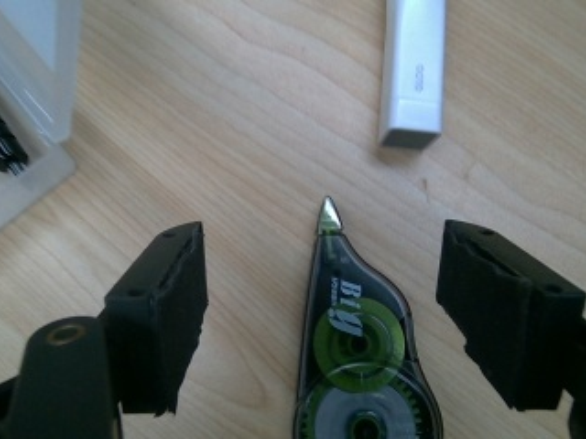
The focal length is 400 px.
Q1. Depth estimate for point (174,110), please. Report lengths in mm. Use a full sentence.
A1. From the lens, point (174,110) is about 162 mm away.

Q2. So how far away from us is point (412,79) in this picture? Report lengths in mm. Use a full sentence.
A2. Relative to the camera, point (412,79) sits at a depth of 146 mm.

Q3. I'd like the distance from the camera to point (383,37). Report lengths in mm. Use a full sentence.
A3. Point (383,37) has a depth from the camera of 172 mm.

Q4. Point (281,178) from point (383,37), distance? Report lengths in mm. Use a full sentence.
A4. The estimated distance from point (383,37) to point (281,178) is 78 mm.

Q5. Determine the distance from point (475,55) to point (412,79). Report lengths in mm. Use a full sentence.
A5. The straight-line distance between point (475,55) and point (412,79) is 47 mm.

Q6. How much is the distance from point (174,110) to point (429,396)? Report lengths in mm. Use a full sentence.
A6. Point (174,110) and point (429,396) sit about 141 mm from each other.

Q7. Which is closer to where the photo was taken from, point (123,300) or point (281,178)? Use a full sentence.
A7. Between point (123,300) and point (281,178), the one closer to the camera is point (123,300).

